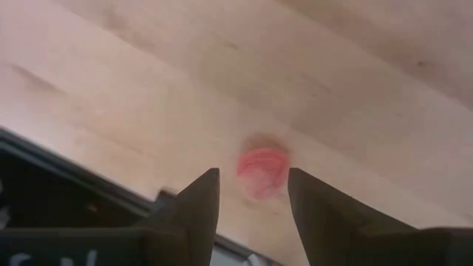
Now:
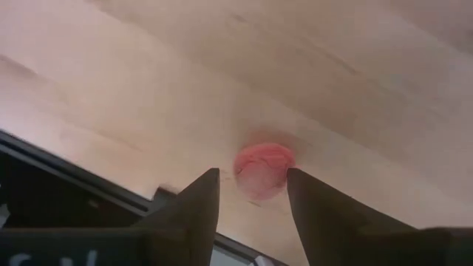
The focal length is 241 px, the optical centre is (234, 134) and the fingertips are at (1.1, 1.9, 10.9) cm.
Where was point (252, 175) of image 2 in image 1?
[248, 177]
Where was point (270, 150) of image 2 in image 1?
[266, 155]
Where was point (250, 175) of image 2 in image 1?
[247, 177]
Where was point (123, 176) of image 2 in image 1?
[127, 179]
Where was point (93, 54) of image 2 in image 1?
[107, 71]
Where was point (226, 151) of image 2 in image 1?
[225, 155]
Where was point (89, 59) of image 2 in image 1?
[103, 75]
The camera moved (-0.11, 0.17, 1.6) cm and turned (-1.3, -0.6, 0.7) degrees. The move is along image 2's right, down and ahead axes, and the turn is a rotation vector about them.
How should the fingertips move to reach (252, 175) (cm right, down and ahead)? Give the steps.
Match in image 1: (248, 177)
Lens distortion: small
Corrected for the turn = (248, 177) rotated by (1.3, 0.6, -0.7) degrees = (251, 171)
Parallax in y = 171 - 175 = -4 px, too small to triangulate
Depth: about 12.0 cm
Right of the camera = (x - centre x) * depth / focal length = (252 - 234) * 12.0 / 241 = 0.9 cm
Down from the camera = (y - centre y) * depth / focal length = (175 - 134) * 12.0 / 241 = 2.0 cm
From the fingertips = (right, down, depth) - fingertips = (0.9, 2.0, 12.0) - (1.1, 1.9, 10.9) = (-0.2, 0.1, 1.1) cm
If I closed now, would that point be between the fingertips? maybe
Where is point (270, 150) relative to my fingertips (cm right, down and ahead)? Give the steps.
Match in image 1: (266, 155)
Lens distortion: small
Corrected for the turn = (266, 155) rotated by (1.3, 0.6, -0.7) degrees = (269, 149)
Parallax in x = 269 - 270 = -1 px, too small to triangulate
Depth: about 11.8 cm
Right of the camera = (x - centre x) * depth / focal length = (270 - 234) * 11.8 / 241 = 1.8 cm
Down from the camera = (y - centre y) * depth / focal length = (150 - 134) * 11.8 / 241 = 0.8 cm
From the fingertips = (right, down, depth) - fingertips = (1.8, 0.8, 11.8) - (1.1, 1.9, 10.9) = (0.7, -1.1, 0.9) cm
If I closed now, would that point be between the fingertips? maybe
